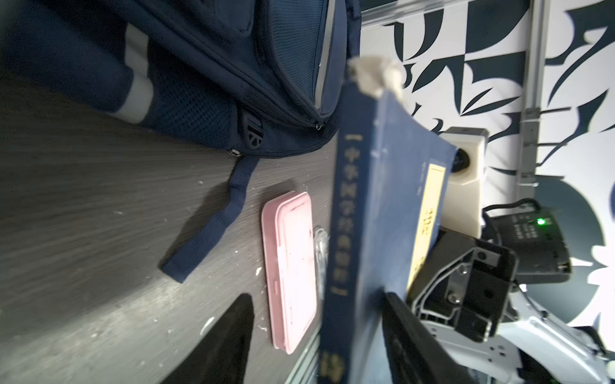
range to the backpack at (212, 72) from gripper tips = 15 centimeters
range to the navy webbing strap at (191, 253) from gripper tips = 13 centimeters
